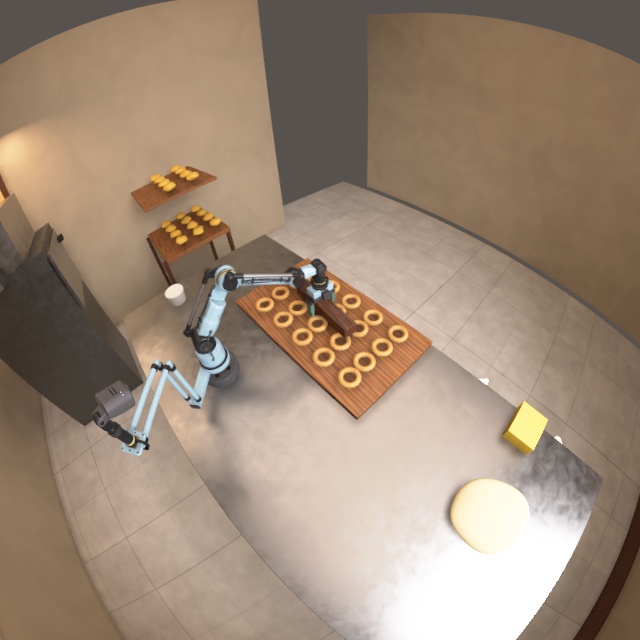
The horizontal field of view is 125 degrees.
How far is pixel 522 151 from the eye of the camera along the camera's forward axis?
213.9cm

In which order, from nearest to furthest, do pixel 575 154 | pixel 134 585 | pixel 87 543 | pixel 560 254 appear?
pixel 134 585, pixel 87 543, pixel 575 154, pixel 560 254

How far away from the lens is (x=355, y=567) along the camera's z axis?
2.095 ft

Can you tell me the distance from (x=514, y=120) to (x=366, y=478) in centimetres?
328.8

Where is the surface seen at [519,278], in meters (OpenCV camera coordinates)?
(2.149, -0.447, 2.635)

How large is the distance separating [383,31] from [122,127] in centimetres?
308.4

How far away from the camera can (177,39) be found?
1360 millimetres

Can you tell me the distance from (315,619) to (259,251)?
7.047ft

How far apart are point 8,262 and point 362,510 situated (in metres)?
2.041

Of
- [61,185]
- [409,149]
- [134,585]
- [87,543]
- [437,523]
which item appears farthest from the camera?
[409,149]

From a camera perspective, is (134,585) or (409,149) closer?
(134,585)

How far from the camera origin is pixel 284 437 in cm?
93.7

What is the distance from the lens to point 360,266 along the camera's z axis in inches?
111.59

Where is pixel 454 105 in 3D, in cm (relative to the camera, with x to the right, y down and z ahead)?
(147.4, -235.0, 237.5)

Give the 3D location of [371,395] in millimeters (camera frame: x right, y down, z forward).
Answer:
(180, 264, 993)

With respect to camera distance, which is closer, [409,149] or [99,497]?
[99,497]

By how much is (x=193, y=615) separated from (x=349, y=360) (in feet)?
5.857

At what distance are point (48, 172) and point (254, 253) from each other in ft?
6.049

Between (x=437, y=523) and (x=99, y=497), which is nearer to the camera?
(x=437, y=523)

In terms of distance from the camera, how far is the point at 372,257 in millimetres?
2923

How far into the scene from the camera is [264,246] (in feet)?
5.512

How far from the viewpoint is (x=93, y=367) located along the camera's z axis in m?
1.648

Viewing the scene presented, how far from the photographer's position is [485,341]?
2150mm
